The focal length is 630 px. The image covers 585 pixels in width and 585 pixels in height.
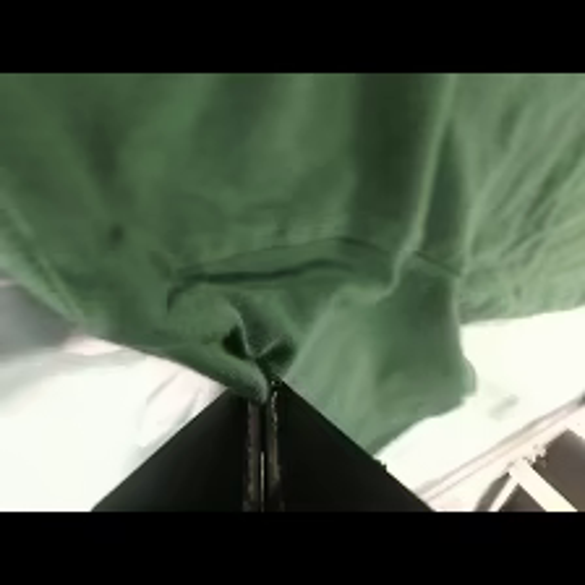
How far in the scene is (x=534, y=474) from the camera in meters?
0.607

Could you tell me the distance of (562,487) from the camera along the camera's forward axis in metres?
0.603

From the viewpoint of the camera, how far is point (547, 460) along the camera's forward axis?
2.070 ft

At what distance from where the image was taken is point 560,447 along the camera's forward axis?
0.636 m

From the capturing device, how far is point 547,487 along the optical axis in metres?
0.595

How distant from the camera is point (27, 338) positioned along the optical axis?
5.68 inches

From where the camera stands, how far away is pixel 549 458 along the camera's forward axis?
63.1cm

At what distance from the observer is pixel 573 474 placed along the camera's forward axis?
1.998ft

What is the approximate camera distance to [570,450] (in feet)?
2.063
